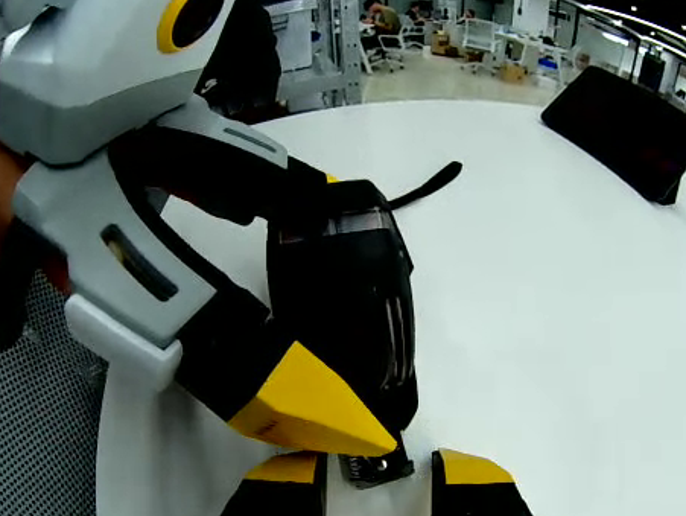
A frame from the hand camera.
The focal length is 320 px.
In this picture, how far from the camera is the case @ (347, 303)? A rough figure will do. roughly 9 centimeters
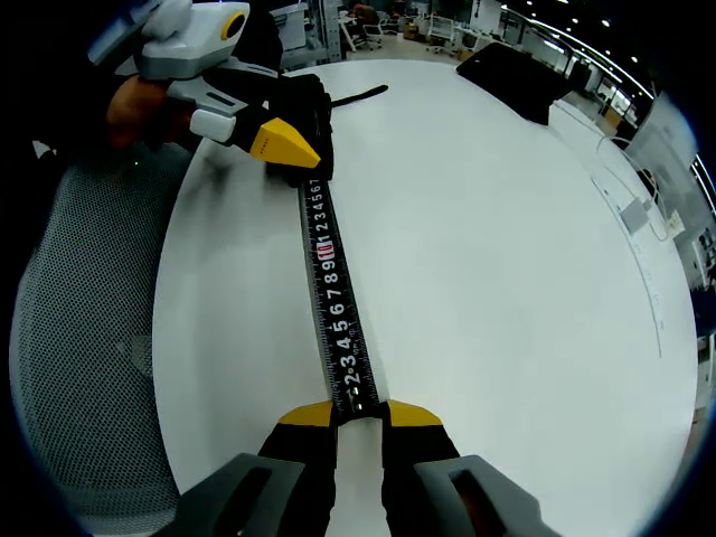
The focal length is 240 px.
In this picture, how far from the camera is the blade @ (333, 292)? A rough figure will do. roughly 13 centimeters
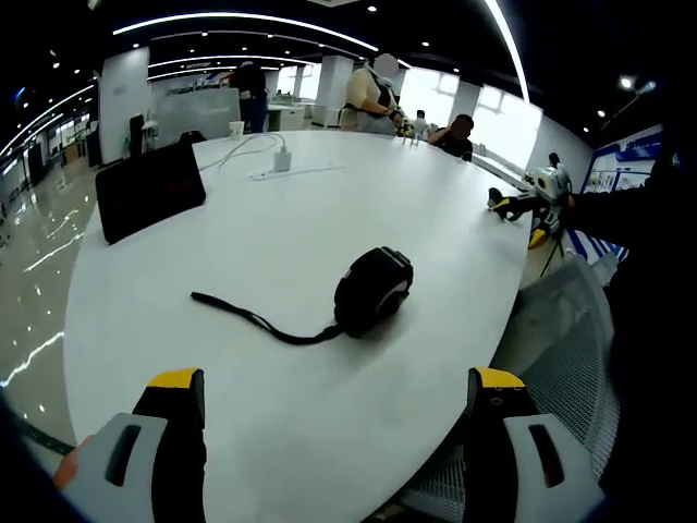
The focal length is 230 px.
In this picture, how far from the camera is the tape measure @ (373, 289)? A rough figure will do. roughly 20 centimeters
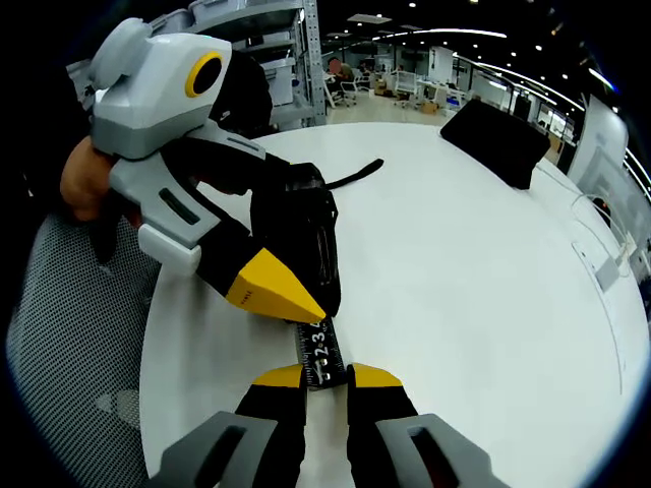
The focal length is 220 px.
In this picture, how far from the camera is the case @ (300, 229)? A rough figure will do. roughly 11 centimeters
